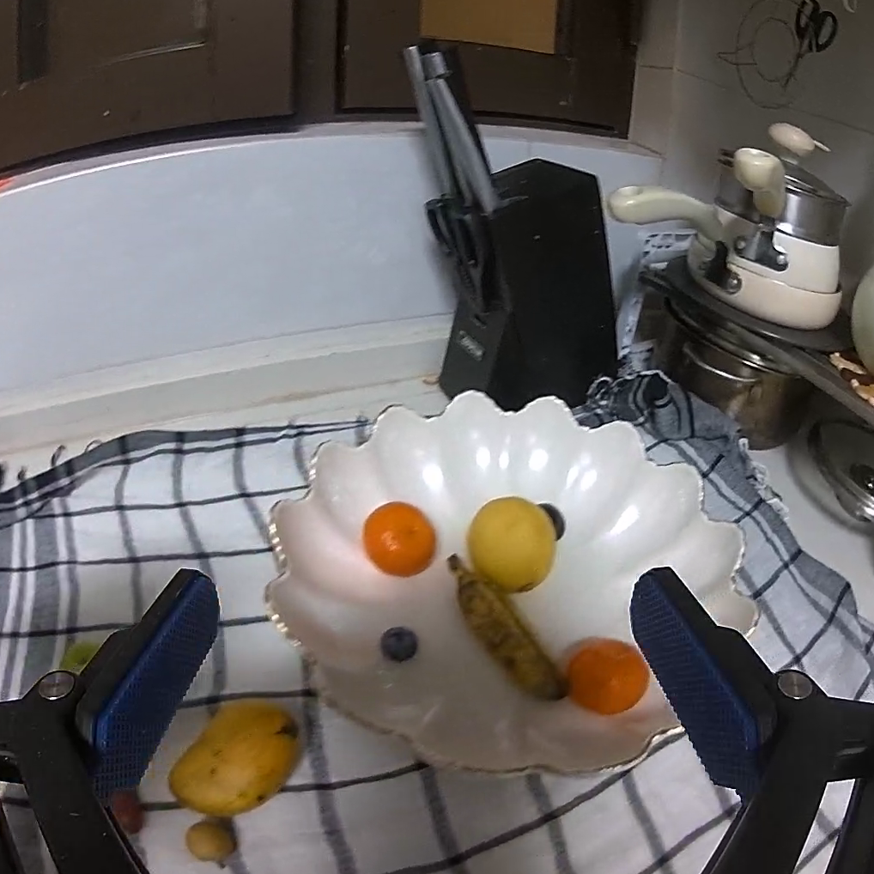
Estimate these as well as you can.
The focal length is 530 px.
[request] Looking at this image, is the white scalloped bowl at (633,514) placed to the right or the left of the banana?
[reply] right
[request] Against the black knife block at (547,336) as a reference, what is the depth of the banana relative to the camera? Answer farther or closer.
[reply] closer
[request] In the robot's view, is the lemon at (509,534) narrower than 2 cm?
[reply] no
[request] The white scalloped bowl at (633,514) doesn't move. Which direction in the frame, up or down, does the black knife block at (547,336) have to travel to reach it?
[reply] down
